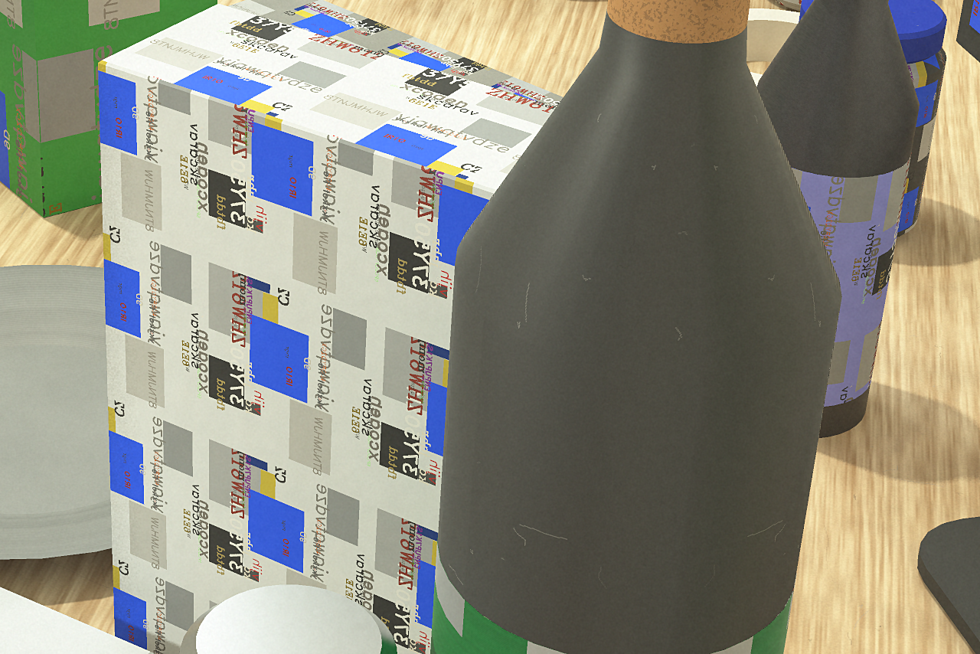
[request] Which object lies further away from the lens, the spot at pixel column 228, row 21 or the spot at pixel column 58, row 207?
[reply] the spot at pixel column 58, row 207
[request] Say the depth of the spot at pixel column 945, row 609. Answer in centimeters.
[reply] 78.1 centimetres
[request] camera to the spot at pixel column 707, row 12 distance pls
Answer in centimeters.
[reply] 45.4 centimetres
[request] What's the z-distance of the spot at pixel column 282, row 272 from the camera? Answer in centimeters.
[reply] 62.8 centimetres
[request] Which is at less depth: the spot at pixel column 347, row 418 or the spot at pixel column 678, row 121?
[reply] the spot at pixel column 678, row 121
